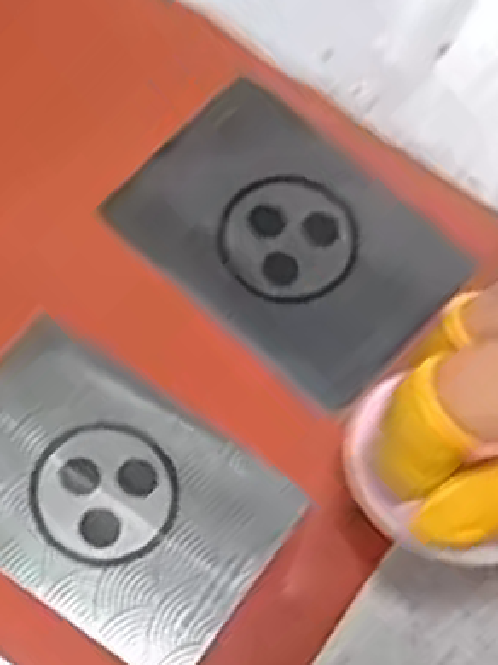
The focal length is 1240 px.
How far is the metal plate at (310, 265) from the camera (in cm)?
33.7
